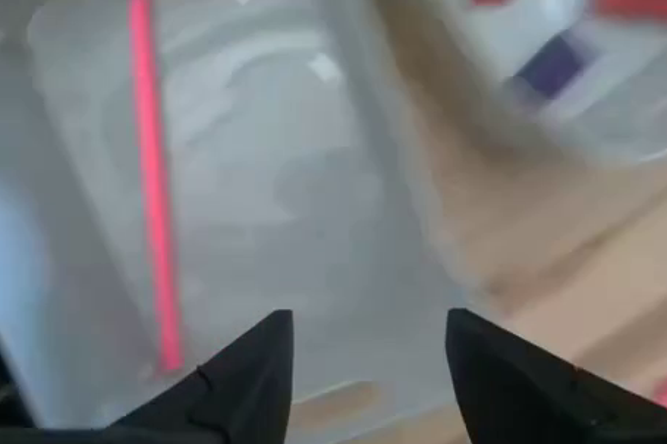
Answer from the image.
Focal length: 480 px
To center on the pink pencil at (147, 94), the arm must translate left.
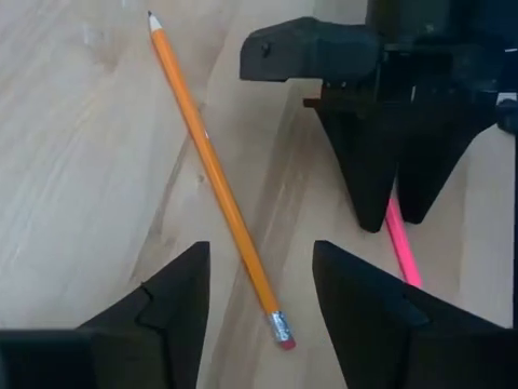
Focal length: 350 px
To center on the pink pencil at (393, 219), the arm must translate right.
